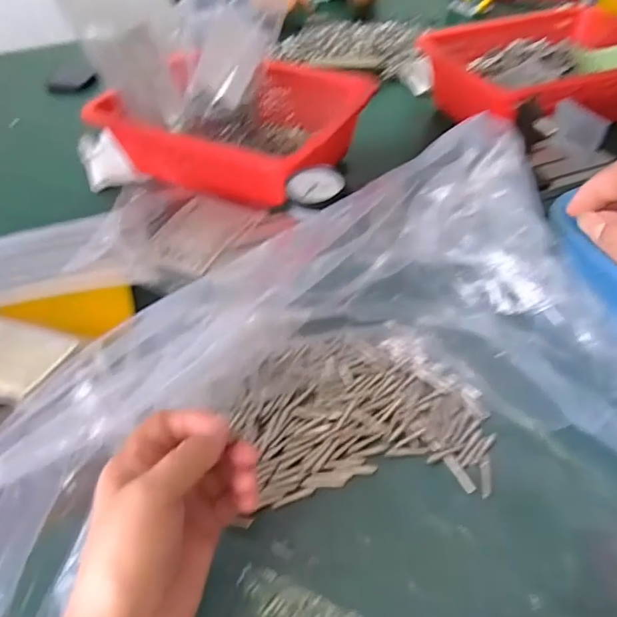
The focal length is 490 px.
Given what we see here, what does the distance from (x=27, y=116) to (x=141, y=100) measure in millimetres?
320

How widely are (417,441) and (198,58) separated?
549 mm

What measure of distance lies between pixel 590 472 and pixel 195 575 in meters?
0.272

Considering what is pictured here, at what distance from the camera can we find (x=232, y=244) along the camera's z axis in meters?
0.491

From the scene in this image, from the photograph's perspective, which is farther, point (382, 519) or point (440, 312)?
point (440, 312)

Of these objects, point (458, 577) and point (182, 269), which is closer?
point (458, 577)

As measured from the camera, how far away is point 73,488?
0.329m

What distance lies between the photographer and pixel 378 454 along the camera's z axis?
0.359 metres

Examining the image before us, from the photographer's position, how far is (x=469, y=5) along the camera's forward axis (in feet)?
3.342

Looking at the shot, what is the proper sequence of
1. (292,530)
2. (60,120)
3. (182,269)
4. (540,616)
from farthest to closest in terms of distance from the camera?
1. (60,120)
2. (182,269)
3. (292,530)
4. (540,616)

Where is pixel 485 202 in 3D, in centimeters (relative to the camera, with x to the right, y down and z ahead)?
(13.0, -7.7, 36.0)

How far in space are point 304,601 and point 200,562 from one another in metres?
0.072

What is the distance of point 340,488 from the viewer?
0.346 meters

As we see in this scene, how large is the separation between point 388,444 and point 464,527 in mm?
73

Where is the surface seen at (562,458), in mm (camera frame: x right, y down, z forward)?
(182, 108, 353)

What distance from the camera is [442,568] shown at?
12.05 inches

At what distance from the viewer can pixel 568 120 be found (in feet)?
1.641

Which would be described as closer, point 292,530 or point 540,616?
point 540,616

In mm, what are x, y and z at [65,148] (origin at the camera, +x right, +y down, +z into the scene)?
(-410, -271, 829)

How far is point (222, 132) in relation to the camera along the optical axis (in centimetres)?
60.3

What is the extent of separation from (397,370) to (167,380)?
185 millimetres

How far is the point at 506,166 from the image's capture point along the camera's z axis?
1.170 feet

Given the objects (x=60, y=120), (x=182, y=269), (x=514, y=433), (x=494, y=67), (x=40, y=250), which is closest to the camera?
(x=514, y=433)
